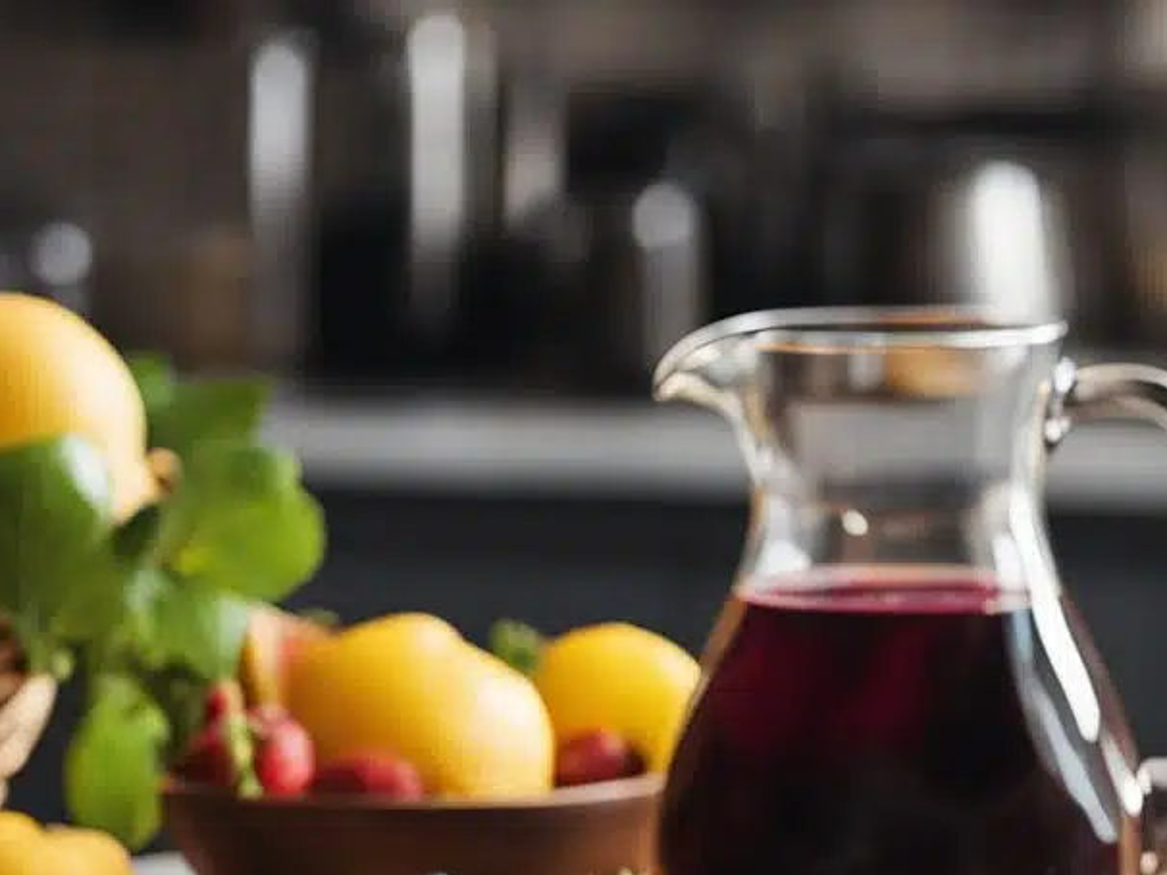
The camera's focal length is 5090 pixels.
Guess how far the wooden bowl is from the lens. Use metres. 1.56 m
